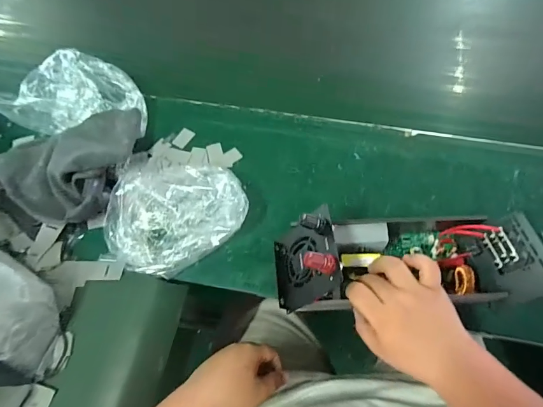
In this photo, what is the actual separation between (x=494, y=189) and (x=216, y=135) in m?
0.426

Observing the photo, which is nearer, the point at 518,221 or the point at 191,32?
the point at 518,221

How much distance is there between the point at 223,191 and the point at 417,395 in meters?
0.383

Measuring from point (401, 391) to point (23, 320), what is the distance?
0.475 m

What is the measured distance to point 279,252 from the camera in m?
0.442

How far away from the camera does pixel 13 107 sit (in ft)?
1.873

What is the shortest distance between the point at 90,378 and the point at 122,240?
0.557 ft

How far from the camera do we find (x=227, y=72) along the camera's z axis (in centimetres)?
117.6

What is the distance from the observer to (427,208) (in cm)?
48.9

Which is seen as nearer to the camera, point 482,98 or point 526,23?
point 526,23

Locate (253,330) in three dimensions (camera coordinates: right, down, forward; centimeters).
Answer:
(-3.2, 23.4, 67.3)

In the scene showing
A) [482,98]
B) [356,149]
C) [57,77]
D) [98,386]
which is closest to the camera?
[98,386]

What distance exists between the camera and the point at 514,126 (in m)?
1.549

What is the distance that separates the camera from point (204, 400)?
40.2 cm

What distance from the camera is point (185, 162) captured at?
564 millimetres

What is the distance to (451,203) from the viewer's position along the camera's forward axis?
1.581 ft

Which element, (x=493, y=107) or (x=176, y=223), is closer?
(x=176, y=223)

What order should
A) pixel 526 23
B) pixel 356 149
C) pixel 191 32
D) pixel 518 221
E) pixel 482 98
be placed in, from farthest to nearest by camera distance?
pixel 482 98 > pixel 526 23 > pixel 191 32 > pixel 356 149 > pixel 518 221

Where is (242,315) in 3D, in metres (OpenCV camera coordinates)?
(-0.050, 0.202, 0.664)

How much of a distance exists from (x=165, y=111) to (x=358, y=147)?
0.318 meters

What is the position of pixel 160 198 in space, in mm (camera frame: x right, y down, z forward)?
(-151, -7, 515)

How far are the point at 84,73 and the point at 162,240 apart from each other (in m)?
0.279

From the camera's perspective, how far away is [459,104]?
149.8 cm
